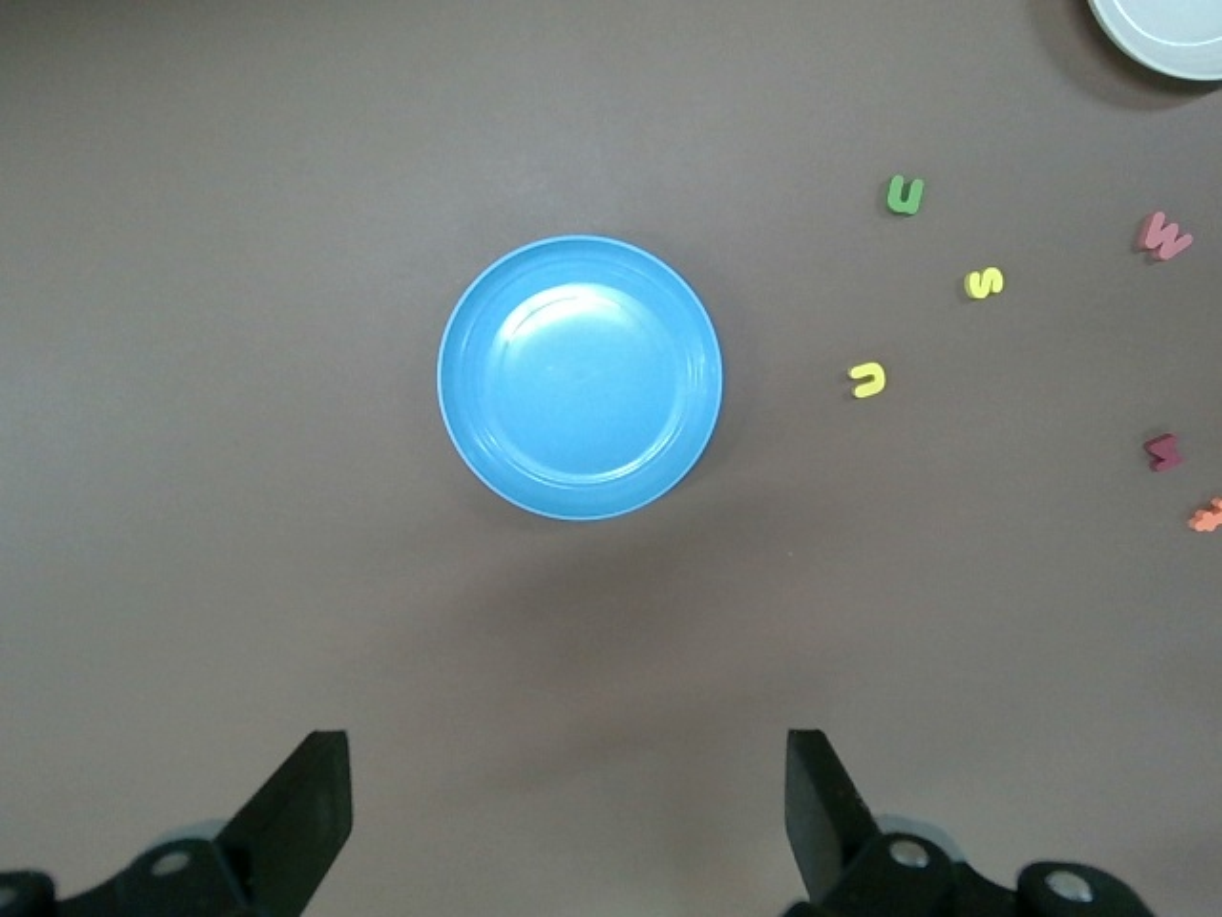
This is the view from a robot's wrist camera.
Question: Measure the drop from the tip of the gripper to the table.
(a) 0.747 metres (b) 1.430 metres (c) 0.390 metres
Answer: c

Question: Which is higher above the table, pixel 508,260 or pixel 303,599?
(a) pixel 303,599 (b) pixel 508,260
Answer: b

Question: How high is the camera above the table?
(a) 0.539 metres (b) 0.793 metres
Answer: a

